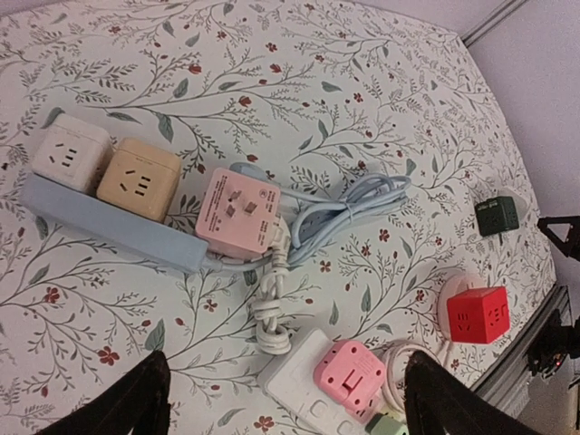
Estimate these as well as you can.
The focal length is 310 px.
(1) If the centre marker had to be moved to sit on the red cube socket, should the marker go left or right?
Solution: Right.
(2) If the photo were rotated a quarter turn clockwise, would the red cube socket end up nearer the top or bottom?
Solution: Bottom.
